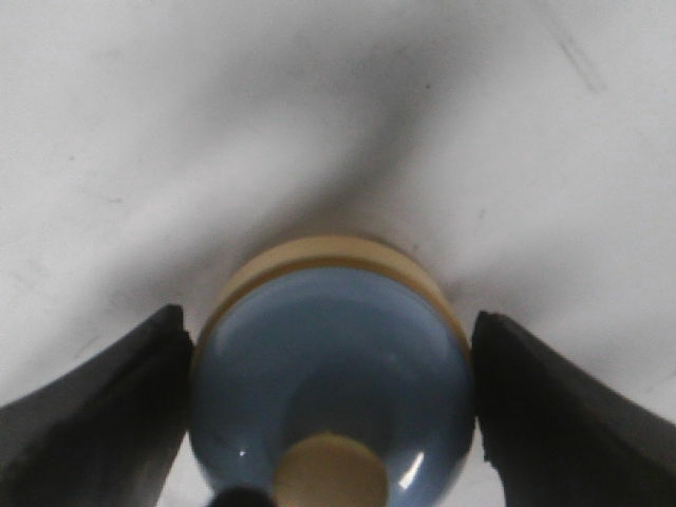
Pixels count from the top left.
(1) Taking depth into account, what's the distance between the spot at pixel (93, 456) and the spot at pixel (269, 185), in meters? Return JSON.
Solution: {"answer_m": 0.075}
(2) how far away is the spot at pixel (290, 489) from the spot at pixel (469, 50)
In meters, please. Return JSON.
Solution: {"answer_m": 0.106}
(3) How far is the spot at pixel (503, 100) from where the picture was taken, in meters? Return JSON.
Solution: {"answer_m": 0.132}
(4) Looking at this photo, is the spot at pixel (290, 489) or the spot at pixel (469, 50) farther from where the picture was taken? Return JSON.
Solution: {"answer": "spot at pixel (469, 50)"}
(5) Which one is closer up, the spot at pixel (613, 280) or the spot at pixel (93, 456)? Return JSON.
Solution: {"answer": "spot at pixel (93, 456)"}
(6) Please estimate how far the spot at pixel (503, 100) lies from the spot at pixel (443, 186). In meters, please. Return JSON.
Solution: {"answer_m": 0.026}
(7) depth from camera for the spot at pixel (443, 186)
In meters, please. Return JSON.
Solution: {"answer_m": 0.135}
